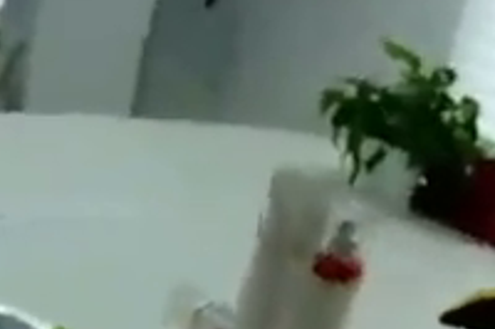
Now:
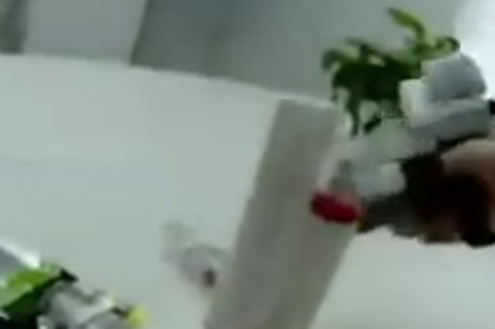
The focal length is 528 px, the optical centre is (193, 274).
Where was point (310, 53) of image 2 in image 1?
[309, 94]
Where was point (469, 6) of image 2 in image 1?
[460, 30]
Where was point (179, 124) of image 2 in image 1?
[182, 178]
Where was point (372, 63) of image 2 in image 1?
[371, 100]
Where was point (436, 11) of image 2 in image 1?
[429, 37]
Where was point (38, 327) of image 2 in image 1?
out of view
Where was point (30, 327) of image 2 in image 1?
out of view
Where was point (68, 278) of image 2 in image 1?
out of view
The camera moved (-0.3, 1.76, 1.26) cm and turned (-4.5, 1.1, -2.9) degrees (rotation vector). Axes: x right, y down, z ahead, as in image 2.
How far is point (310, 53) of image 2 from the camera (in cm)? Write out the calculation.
Match in image 1: (309, 94)
Lens distortion: too large to triangulate
Depth by eye ≈ 289.4 cm
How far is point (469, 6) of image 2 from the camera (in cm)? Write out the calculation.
Match in image 1: (460, 30)
Lens distortion: too large to triangulate
Depth by eye ≈ 214.3 cm
